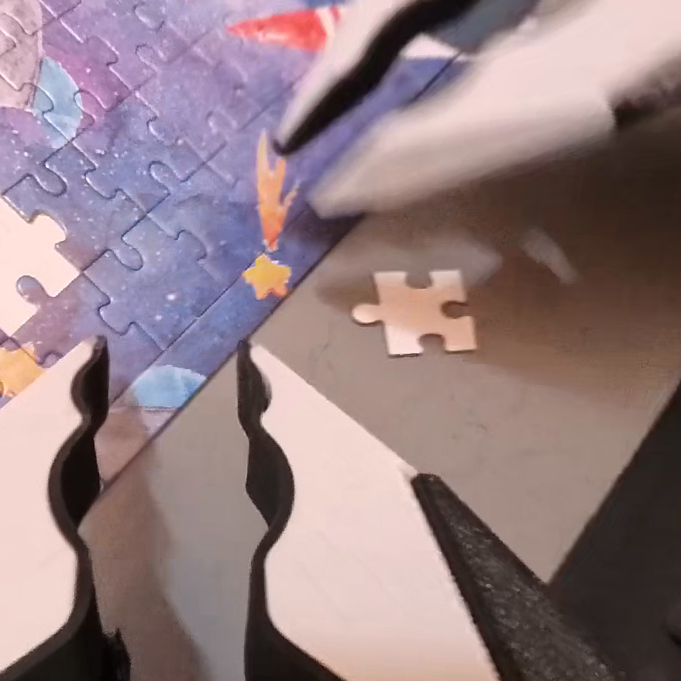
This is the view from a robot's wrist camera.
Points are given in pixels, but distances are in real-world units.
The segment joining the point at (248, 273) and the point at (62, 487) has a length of 0.116 m.
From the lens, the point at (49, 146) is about 0.172 m away.
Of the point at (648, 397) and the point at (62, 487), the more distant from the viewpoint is the point at (648, 397).
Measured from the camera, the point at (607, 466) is 0.230 m away.
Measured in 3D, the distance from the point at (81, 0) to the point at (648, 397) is 0.228 m.
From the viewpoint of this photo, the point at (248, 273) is 0.190 m away.
